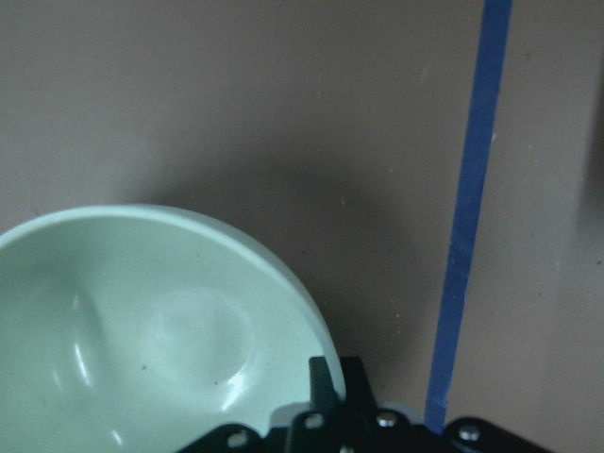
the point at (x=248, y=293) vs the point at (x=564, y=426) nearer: the point at (x=248, y=293)
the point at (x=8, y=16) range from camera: 16 cm
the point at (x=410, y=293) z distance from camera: 18 cm
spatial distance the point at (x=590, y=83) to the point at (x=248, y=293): 15 cm
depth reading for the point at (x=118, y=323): 18 cm
